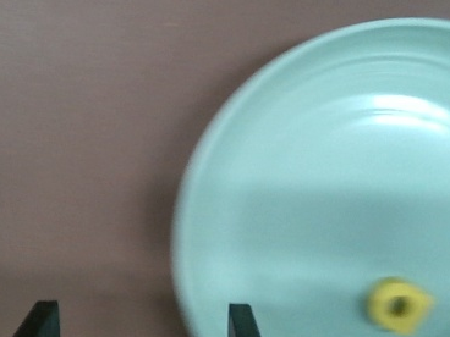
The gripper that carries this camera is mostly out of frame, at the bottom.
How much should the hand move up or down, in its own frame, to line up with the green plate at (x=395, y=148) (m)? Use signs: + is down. -0.06
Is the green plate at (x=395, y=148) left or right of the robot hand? right
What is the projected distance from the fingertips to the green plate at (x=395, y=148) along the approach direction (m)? 0.07
